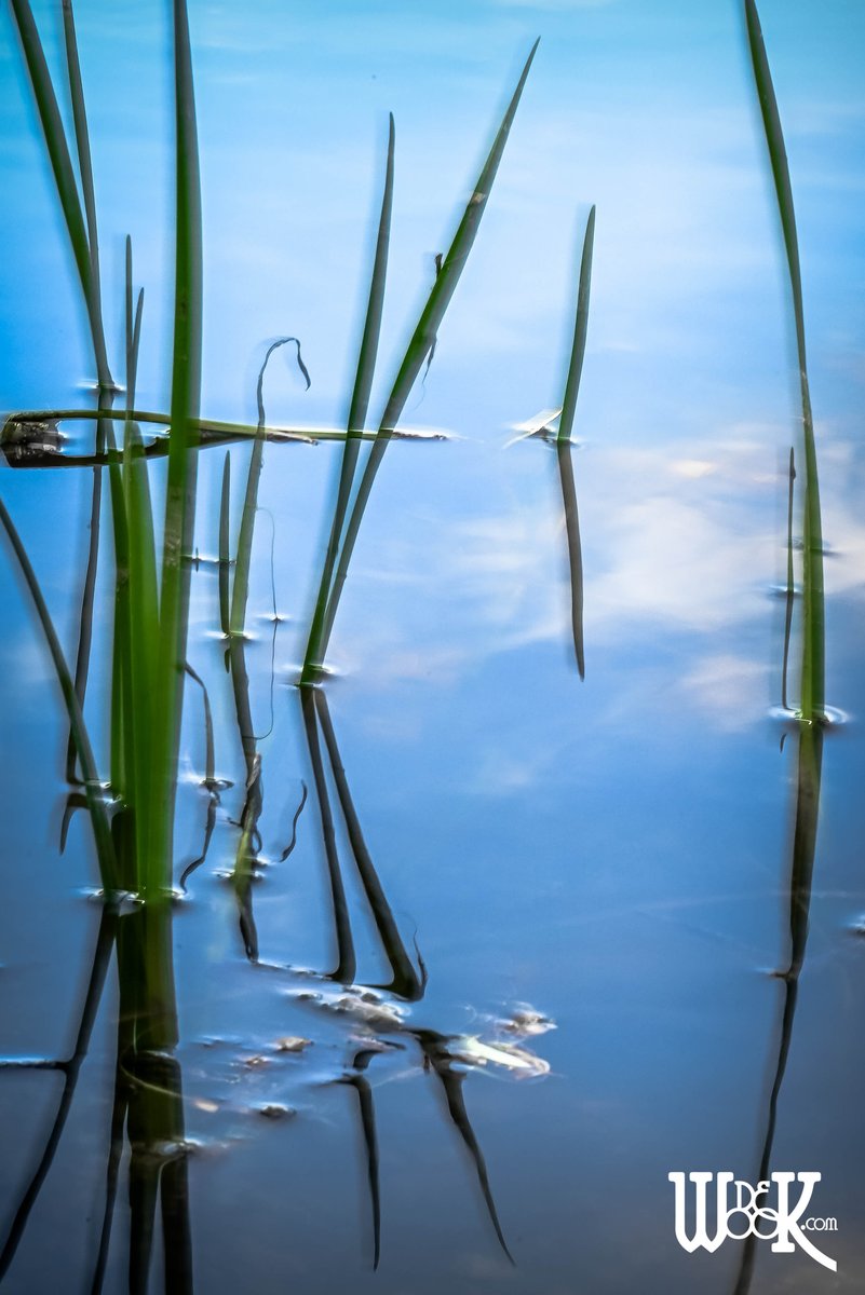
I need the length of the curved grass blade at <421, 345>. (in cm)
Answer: 40.6 cm.
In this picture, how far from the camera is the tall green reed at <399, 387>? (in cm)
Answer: 132.8 cm.
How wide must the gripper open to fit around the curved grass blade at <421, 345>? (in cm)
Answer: 1.0 cm.
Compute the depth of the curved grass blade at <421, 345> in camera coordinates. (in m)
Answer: 1.315 m.
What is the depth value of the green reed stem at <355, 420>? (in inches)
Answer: 52.0 in.
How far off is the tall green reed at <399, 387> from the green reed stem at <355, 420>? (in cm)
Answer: 3.5 cm.
